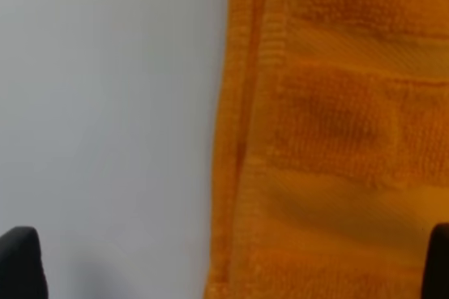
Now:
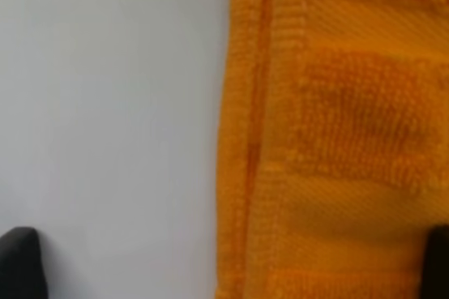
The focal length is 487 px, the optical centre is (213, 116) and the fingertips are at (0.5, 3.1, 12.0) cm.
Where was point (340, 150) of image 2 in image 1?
[309, 147]
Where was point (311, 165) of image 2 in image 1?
[286, 160]
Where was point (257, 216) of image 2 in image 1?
[241, 201]
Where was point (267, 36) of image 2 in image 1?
[254, 57]
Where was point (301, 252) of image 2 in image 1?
[278, 234]
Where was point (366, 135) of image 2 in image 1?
[330, 135]
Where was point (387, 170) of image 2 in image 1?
[347, 165]
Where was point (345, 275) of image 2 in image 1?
[315, 256]
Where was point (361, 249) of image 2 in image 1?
[328, 234]
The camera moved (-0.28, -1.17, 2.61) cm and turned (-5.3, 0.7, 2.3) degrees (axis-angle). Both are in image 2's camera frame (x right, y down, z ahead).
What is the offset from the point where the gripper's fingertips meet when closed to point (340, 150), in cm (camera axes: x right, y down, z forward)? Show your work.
Match in image 1: (309, 147)
Lens distortion: small
Without the rotation = (309, 147) rotated by (5.3, -0.7, -2.3) degrees = (303, 98)
Parallax in y = 98 − 150 = -52 px
Pixels from centre = 98 − 116 = -18 px
Depth = (focal length × move down − pixels from centre × move ahead) / parallax = (487 × (-1.17) − (-18) × 2.61) / (-52) = (-569.79 − (-46.98)) / (-52) = -522.81 / (-52) = 10.1 cm
Right of the camera = (x − centre x) × depth / focal length = (340 − 213) × 10.1 / 487 = 2.6 cm
Down from the camera = (y − centre y) × depth / focal length = (150 − 116) × 10.1 / 487 = 0.7 cm
From the fingertips = (right, down, depth) − fingertips = (2.6, 0.7, 10.1) − (0.5, 3.1, 12.0) = (2.1, -2.4, -1.9) cm
Between the fingers? no
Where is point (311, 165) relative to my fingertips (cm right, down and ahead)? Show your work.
Match in image 1: (286, 160)
Lens distortion: small
Without the rotation = (286, 160) rotated by (5.3, -0.7, -2.3) degrees = (280, 112)
Parallax in y = 112 − 165 = -53 px
Pixels from centre = 112 − 116 = -4 px
Depth = (focal length × move down − pixels from centre × move ahead) / parallax = (487 × (-1.17) − (-4) × 2.61) / (-53) = (-569.79 − (-10.44)) / (-53) = -559.35 / (-53) = 10.6 cm
Right of the camera = (x − centre x) × depth / focal length = (311 − 213) × 10.6 / 487 = 2.1 cm
Down from the camera = (y − centre y) × depth / focal length = (165 − 116) × 10.6 / 487 = 1.1 cm
From the fingertips = (right, down, depth) − fingertips = (2.1, 1.1, 10.6) − (0.5, 3.1, 12.0) = (1.6, -2.0, -1.4) cm
Between the fingers? no
